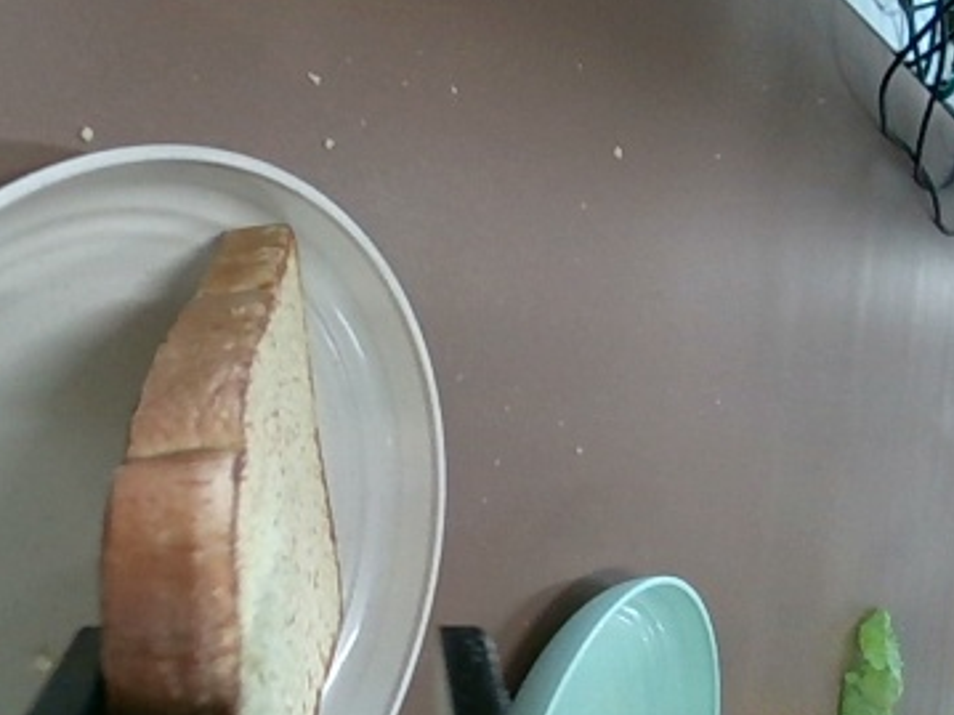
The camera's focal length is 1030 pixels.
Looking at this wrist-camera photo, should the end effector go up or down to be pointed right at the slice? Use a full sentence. In my own camera frame, to point at the slice I have to go up.
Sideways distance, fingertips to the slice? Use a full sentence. The lateral move that lines the hand up with the slice is 5 mm left.
